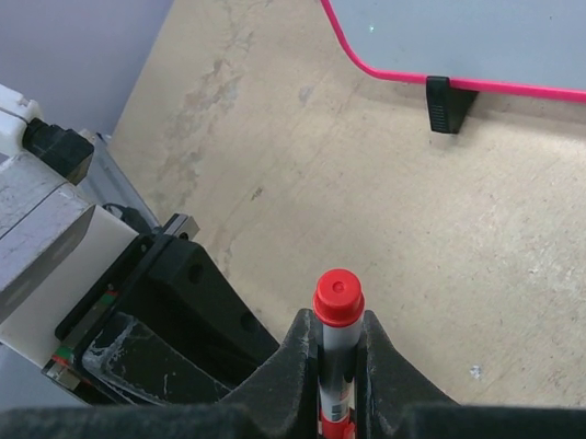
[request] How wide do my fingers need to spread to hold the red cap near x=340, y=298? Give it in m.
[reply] 0.010m
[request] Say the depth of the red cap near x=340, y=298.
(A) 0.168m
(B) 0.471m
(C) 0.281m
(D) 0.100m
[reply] (D)
